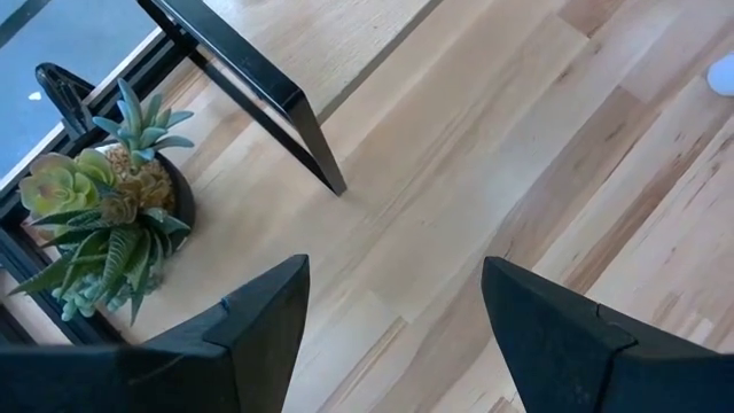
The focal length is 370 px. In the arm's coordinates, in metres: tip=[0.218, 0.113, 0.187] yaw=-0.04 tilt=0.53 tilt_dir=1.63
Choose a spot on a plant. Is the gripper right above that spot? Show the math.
Plant: at (141, 132)
Going straight down, the gripper lands at: (397, 277)
Offset right in the picture ≈ -0.177 m
Offset up in the picture ≈ 0.098 m
Picture right, in the arm's axes = (cos(yaw), sin(yaw)) = (cos(-0.04), sin(-0.04)) = (0.999, -0.040)
Picture up, in the arm's axes = (-sin(yaw), cos(yaw)) = (0.040, 0.999)
Move = offset right · picture right + offset up · picture up = -0.177 · (0.999, -0.040) + 0.098 · (0.040, 0.999) = (-0.173, 0.105) m
Goal = tip + move = (0.218, 0.113) + (-0.173, 0.105) = (0.045, 0.218) m
Distance to move = √((-0.173)² + 0.105²) = 0.202 m
Lined up (within 0.02 m)? 0.202 ≥ 0.02, so no
